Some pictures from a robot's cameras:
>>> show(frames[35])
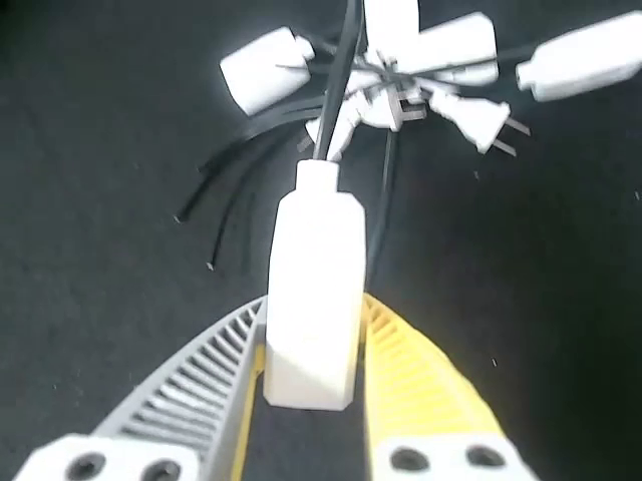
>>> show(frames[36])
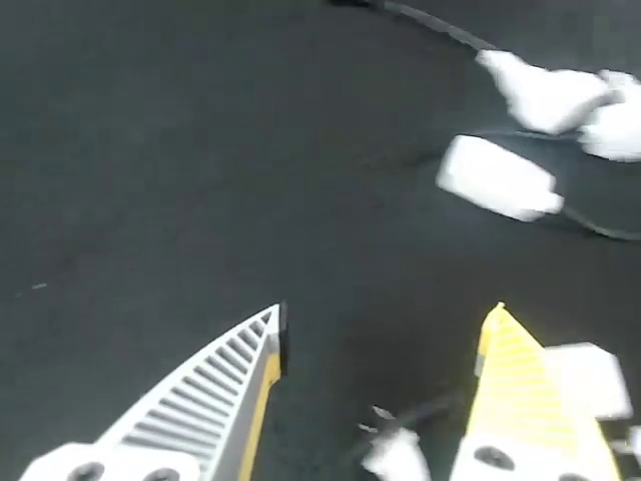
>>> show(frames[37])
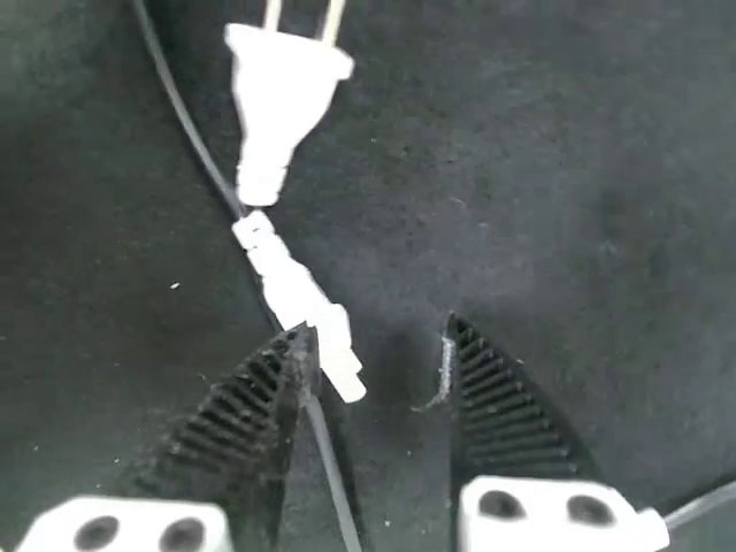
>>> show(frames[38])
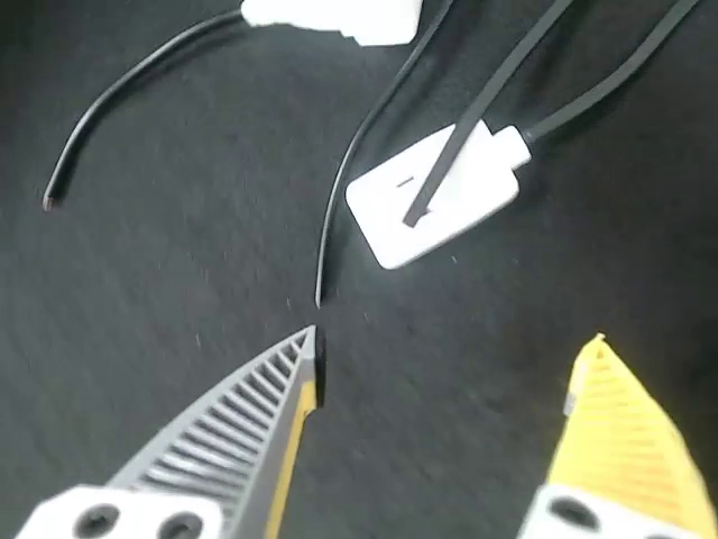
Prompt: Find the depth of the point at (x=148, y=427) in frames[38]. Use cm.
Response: About 20.8 centimetres

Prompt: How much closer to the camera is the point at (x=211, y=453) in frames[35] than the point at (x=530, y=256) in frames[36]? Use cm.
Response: 18.6 centimetres

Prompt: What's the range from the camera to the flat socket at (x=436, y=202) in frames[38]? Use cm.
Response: About 15.6 centimetres

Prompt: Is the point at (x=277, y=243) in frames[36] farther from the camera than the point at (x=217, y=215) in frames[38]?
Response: Yep

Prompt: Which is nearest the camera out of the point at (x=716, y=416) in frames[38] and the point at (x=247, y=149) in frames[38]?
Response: The point at (x=716, y=416) in frames[38]

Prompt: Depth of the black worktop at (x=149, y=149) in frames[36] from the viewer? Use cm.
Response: About 24.3 centimetres

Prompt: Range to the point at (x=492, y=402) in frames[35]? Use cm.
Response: About 21.8 centimetres

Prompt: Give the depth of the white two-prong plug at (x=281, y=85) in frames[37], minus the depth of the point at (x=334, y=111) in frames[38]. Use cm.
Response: -7.0 centimetres

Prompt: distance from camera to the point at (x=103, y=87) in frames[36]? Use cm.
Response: About 25.1 centimetres

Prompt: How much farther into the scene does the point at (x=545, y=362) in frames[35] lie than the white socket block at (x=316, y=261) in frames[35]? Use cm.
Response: About 9.7 centimetres

